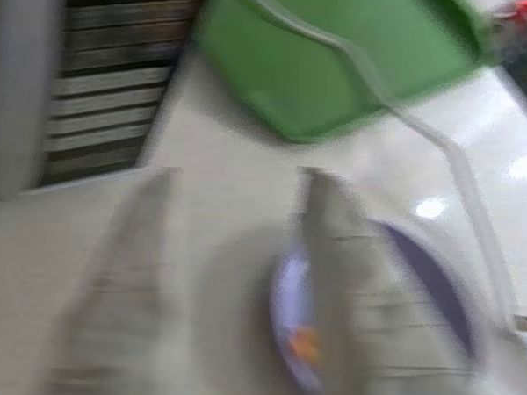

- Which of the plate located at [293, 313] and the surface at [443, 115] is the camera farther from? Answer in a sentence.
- Comparing how far the plate located at [293, 313] and the surface at [443, 115] are from the camera, the farther is the surface at [443, 115].
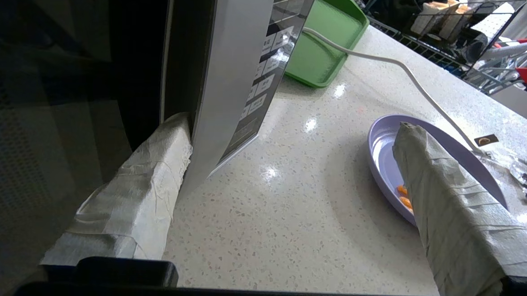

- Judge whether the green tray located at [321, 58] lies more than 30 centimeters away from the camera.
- yes
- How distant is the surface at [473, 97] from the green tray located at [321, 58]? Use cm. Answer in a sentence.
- Taking depth into account, the green tray located at [321, 58] and the surface at [473, 97] are 36.3 centimeters apart.
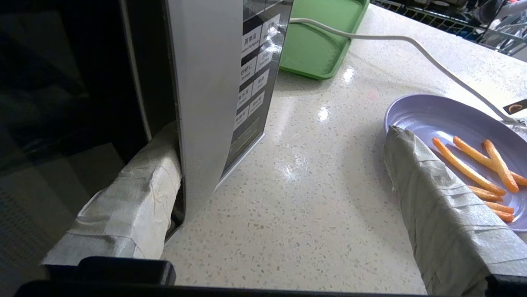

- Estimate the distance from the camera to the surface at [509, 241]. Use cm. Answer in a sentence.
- The surface at [509, 241] lies at roughly 7.2 centimeters from the camera.
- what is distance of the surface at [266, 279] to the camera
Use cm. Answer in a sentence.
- The surface at [266, 279] appears at a camera distance of 21.2 centimeters.
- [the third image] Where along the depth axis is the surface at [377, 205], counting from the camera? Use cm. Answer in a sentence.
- The z-distance from the camera to the surface at [377, 205] is 27.7 centimeters.
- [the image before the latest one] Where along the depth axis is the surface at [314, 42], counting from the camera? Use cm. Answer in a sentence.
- Measured from the camera, the surface at [314, 42] is 50.8 centimeters away.
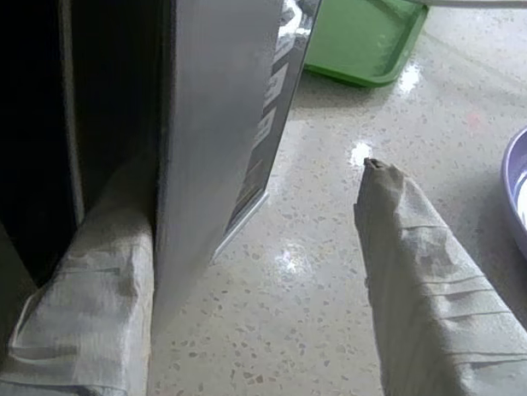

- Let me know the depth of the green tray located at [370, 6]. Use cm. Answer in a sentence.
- The z-distance from the camera to the green tray located at [370, 6] is 47.7 centimeters.
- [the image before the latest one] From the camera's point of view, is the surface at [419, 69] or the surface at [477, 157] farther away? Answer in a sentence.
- Of the two, the surface at [477, 157] and the surface at [419, 69], the farther is the surface at [419, 69].
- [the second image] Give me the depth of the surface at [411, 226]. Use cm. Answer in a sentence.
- In camera coordinates, the surface at [411, 226] has a depth of 32.1 centimeters.
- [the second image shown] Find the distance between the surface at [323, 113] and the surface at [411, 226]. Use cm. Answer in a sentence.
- A straight line from the surface at [323, 113] to the surface at [411, 226] would be 17.3 centimeters long.
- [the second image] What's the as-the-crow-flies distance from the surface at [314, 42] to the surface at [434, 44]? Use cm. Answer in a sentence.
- Going straight from the surface at [314, 42] to the surface at [434, 44] covers 68.0 centimeters.
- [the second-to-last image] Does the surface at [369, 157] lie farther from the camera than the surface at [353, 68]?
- no
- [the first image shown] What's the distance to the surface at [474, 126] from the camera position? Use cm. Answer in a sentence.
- In camera coordinates, the surface at [474, 126] has a depth of 70.1 centimeters.
